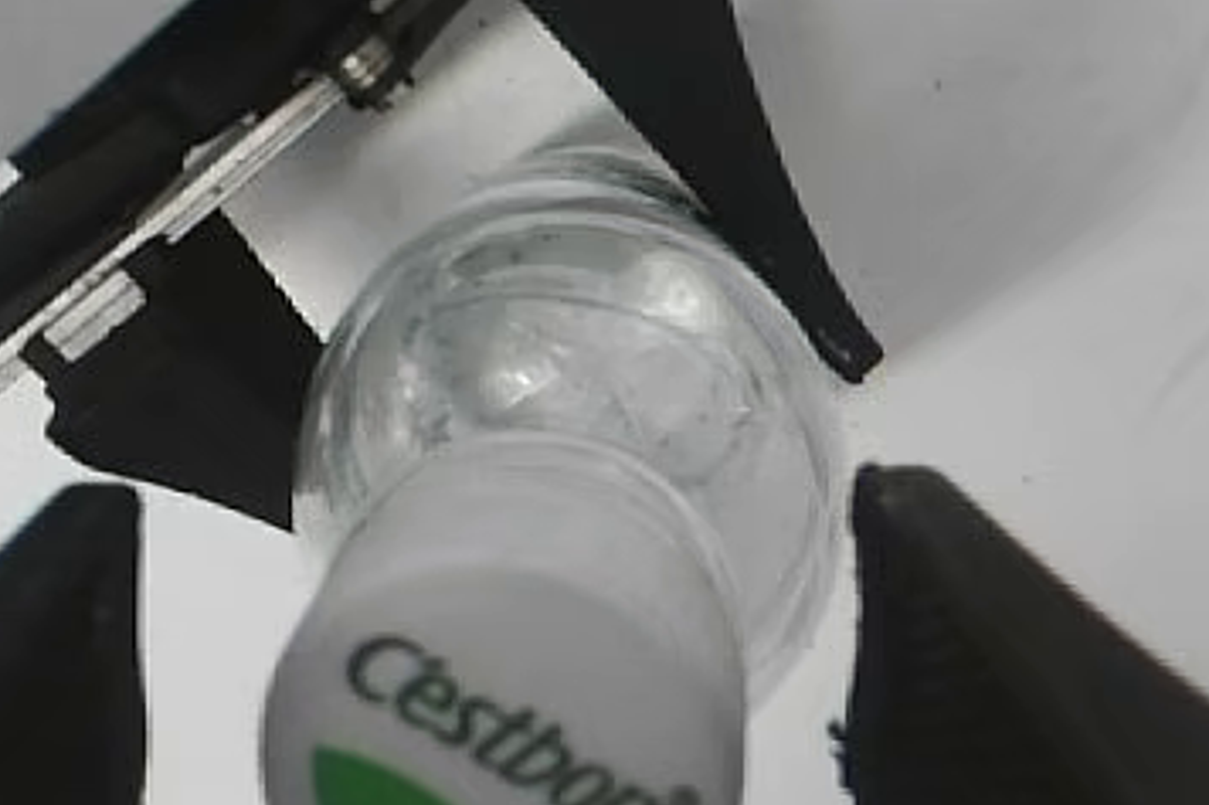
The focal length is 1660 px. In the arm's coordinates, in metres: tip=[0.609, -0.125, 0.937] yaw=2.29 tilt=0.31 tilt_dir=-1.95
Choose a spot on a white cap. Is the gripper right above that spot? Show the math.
White cap: pixel (511, 694)
Where the gripper would land: (498, 608)
Offset right in the picture ≈ 0.003 m
Offset up in the picture ≈ 0.000 m
Picture right, in the arm's axes = (cos(yaw), sin(yaw)) = (cos(2.29), sin(2.29)) = (-0.659, 0.752)
Picture up, in the arm's axes = (-sin(yaw), cos(yaw)) = (-0.752, -0.659)
Move = offset right × picture right + offset up × picture up = 0.003 × (-0.659, 0.752) + 0.000 × (-0.752, -0.659) = (-0.002, 0.002) m
New position = tip + move = (0.609, -0.125) + (-0.002, 0.002) = (0.607, -0.123) m
Distance to move = √((-0.002)² + 0.002²) = 0.003 m
Lined up (within 0.02 m)? 0.003 < 0.02, so yes
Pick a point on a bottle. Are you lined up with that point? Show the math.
Bottle: pixel (568, 494)
Where the gripper would land: (498, 608)
Offset right in the picture ≈ 0.006 m
Offset up in the picture ≈ 0.010 m
Picture right, in the arm's axes = (cos(yaw), sin(yaw)) = (cos(2.29), sin(2.29)) = (-0.659, 0.752)
Picture up, in the arm's axes = (-sin(yaw), cos(yaw)) = (-0.752, -0.659)
Move = offset right × picture right + offset up × picture up = 0.006 × (-0.659, 0.752) + 0.010 × (-0.752, -0.659) = (-0.011, -0.002) m
New position = tip + move = (0.609, -0.125) + (-0.011, -0.002) = (0.598, -0.127) m
Distance to move = √((-0.011)² + (-0.002)²) = 0.011 m
Lined up (within 0.02 m)? 0.011 < 0.02, so yes
